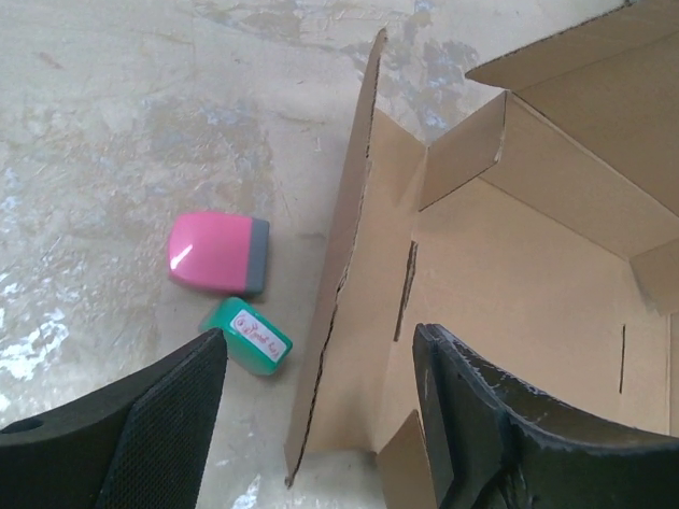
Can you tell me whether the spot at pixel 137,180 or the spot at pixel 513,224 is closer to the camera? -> Comparing the spot at pixel 137,180 with the spot at pixel 513,224, the nearer to the camera is the spot at pixel 137,180.
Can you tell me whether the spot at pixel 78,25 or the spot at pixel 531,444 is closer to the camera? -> Comparing the spot at pixel 78,25 with the spot at pixel 531,444, the nearer to the camera is the spot at pixel 531,444.
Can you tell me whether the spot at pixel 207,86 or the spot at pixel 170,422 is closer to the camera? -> Comparing the spot at pixel 207,86 with the spot at pixel 170,422, the nearer to the camera is the spot at pixel 170,422.
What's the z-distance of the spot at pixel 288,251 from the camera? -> From the lens, the spot at pixel 288,251 is about 29.1 cm away.
